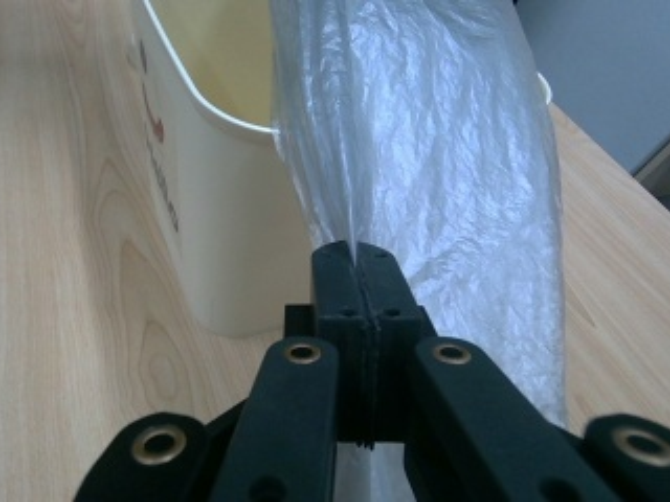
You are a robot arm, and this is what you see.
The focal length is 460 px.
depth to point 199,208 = 0.173 m
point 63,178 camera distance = 0.278 m
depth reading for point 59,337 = 0.218 m
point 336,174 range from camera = 0.122 m
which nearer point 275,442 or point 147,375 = point 275,442
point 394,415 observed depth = 0.080 m
